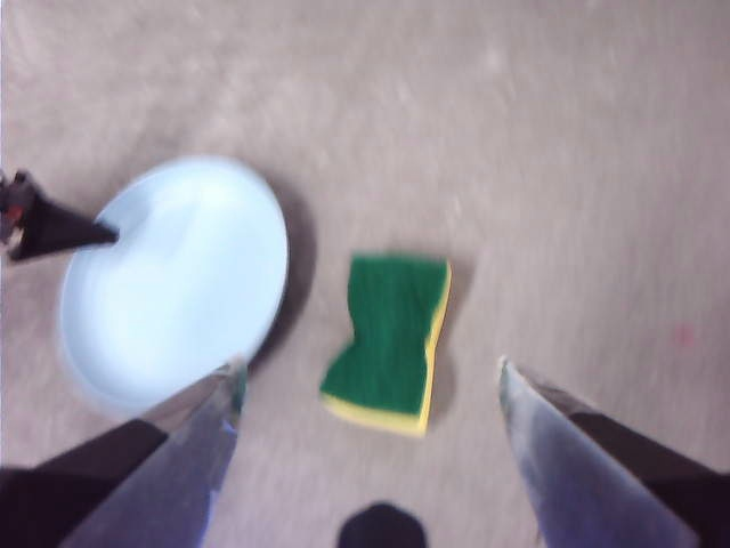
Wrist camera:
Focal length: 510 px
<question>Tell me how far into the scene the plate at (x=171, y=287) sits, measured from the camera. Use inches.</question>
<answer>16.6</answer>
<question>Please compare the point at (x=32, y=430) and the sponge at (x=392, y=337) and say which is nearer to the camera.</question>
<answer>sponge at (x=392, y=337)</answer>
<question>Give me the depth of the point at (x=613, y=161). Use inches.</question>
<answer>13.4</answer>
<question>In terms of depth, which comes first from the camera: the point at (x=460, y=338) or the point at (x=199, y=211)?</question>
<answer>point at (x=460, y=338)</answer>
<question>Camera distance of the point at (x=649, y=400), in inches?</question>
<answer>11.1</answer>
